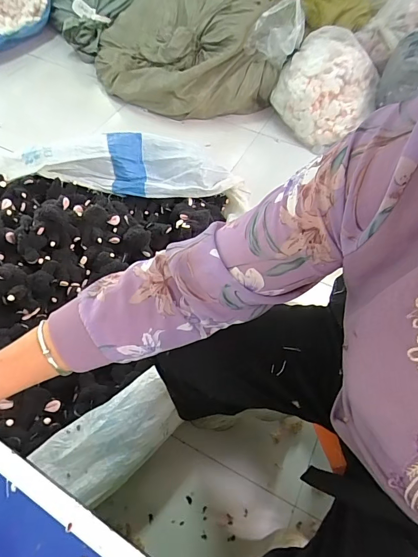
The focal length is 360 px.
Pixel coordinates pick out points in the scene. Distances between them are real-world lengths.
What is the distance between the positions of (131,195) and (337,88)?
2.734 ft

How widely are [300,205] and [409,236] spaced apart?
8.2 centimetres

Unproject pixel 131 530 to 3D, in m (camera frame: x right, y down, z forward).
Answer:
(-0.162, 0.530, 0.761)

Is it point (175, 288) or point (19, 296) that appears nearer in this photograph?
point (175, 288)

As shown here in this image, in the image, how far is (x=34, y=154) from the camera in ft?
3.607

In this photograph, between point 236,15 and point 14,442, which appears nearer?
point 14,442

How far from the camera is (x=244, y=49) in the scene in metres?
1.412

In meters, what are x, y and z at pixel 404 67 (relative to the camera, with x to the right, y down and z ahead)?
(0.637, -0.687, 1.175)

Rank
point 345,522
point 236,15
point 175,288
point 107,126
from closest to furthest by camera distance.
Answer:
point 175,288
point 345,522
point 236,15
point 107,126

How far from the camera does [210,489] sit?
2.663 ft

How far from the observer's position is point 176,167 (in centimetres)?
112.1

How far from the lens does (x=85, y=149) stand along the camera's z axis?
1.104 metres

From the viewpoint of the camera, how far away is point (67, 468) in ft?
2.247

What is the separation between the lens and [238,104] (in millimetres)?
1500

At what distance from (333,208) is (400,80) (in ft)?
4.008

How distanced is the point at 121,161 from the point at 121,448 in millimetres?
823

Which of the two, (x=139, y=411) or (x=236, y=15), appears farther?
(x=236, y=15)

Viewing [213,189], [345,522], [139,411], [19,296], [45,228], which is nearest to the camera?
[345,522]

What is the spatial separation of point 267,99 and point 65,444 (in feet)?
4.709

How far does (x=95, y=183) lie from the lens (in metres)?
1.140

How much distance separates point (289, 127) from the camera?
4.958 ft

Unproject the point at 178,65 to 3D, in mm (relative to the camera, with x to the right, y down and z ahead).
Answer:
(-117, -815, 1383)

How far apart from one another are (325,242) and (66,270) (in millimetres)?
799
